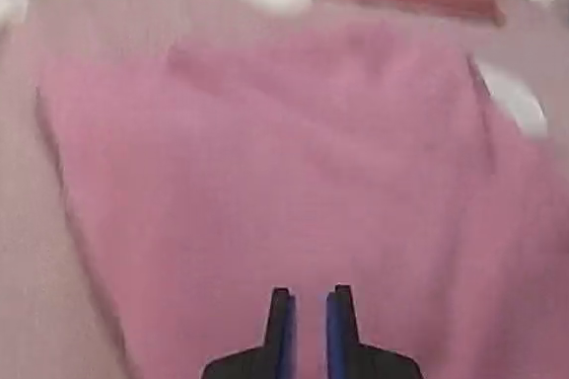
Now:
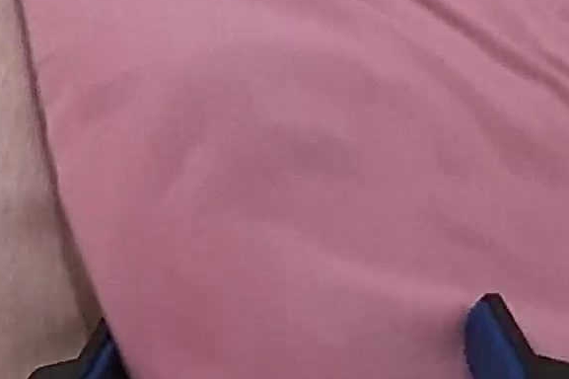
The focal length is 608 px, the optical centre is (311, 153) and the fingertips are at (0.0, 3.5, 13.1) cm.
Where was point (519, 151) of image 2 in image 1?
[378, 199]
